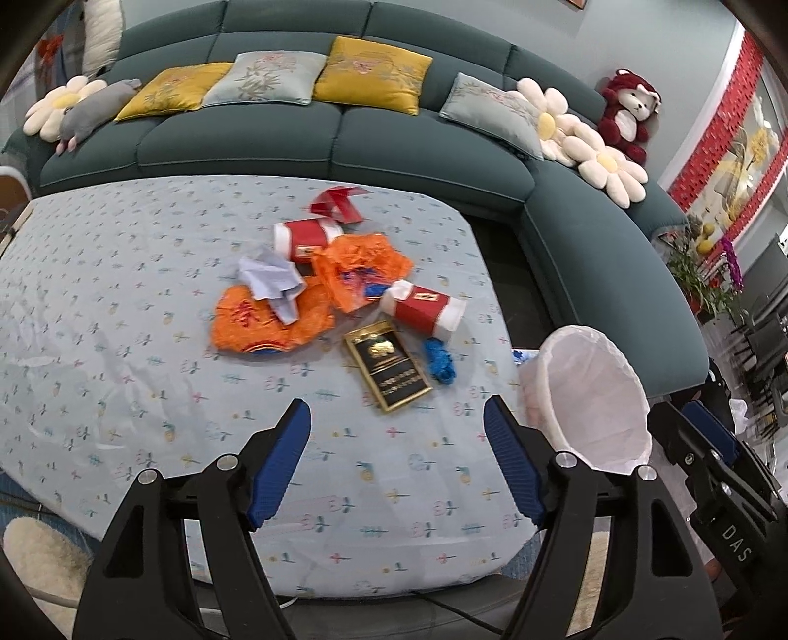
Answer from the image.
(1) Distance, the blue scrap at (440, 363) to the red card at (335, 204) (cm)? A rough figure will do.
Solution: Roughly 24 cm.
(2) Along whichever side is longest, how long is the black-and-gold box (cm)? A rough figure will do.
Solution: Looks like 9 cm.
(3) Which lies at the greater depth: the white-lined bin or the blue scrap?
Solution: The white-lined bin.
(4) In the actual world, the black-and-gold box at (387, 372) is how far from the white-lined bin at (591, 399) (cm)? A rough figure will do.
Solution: It's about 40 cm.
